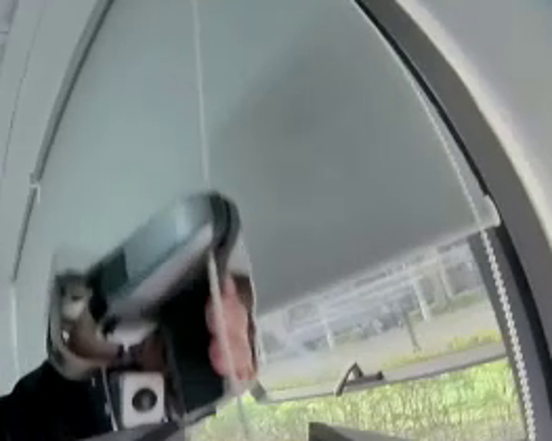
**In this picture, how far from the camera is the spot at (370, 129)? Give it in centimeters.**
around 31.8 centimeters

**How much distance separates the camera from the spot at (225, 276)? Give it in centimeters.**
around 16.8 centimeters

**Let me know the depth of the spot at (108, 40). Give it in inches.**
around 36.5 inches

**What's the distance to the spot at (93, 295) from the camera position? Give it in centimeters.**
around 16.2 centimeters

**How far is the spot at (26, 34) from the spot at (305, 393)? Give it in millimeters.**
around 1700 millimeters

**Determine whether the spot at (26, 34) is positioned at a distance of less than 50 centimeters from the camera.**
no

